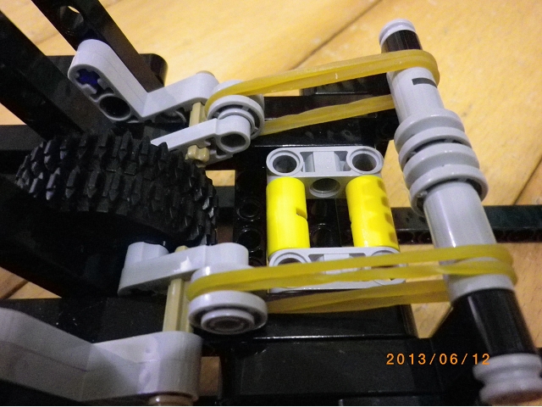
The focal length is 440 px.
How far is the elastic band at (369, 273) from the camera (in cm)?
6.1
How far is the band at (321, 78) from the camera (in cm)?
8.6
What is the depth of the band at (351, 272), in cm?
6.1
